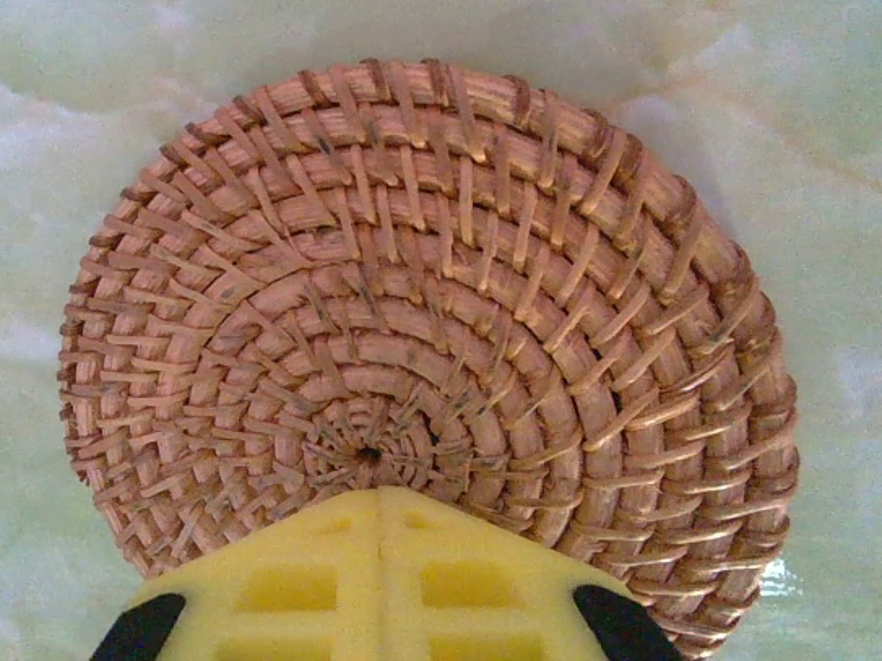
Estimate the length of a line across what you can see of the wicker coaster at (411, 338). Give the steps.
Physical size ≈ 10.2 cm
Edge pixels: (72, 284), (794, 396)
Size in the image = √((794 - 72)² + (396 - 284)²) = 731 px
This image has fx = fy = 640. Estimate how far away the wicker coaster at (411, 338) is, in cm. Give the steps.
Distance = focal length × physical size / size in the image = 640 × 10.2 / 731 = 8.9 cm
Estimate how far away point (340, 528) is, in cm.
7.8
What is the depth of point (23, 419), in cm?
11.4
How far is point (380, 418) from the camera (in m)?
0.09
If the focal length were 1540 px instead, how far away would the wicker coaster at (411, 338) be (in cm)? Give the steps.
Distance = focal length × physical size / size in the image = 1540 × 10.2 / 731 = 21.5 cm
